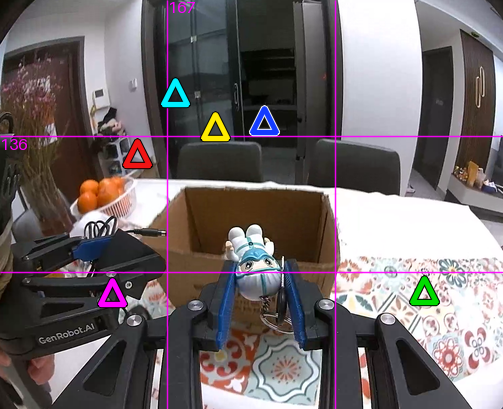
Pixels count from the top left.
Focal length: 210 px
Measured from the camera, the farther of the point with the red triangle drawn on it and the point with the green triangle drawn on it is the point with the red triangle drawn on it.
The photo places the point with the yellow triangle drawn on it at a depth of 1.59 m.
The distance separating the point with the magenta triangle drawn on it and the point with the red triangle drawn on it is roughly 2.06 m.
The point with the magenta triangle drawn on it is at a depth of 0.09 m.
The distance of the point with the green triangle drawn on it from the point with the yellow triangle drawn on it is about 1.67 m.
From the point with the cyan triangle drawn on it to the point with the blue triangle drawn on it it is 0.92 m.
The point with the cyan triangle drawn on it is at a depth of 1.50 m.
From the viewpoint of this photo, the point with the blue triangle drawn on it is 1.95 m away.
